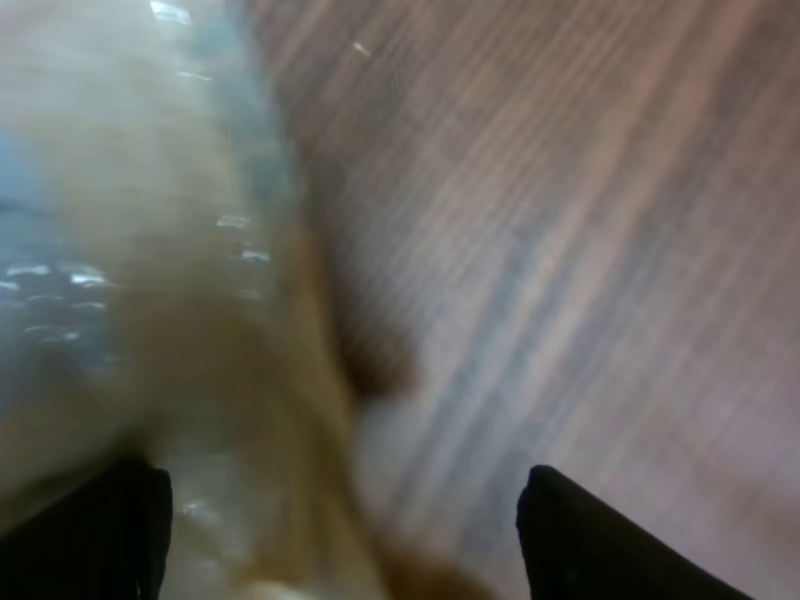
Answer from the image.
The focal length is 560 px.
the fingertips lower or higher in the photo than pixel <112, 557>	higher
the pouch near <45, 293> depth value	9.5 centimetres
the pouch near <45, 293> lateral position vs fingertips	left by 4.9 centimetres
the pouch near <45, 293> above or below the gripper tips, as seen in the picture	above
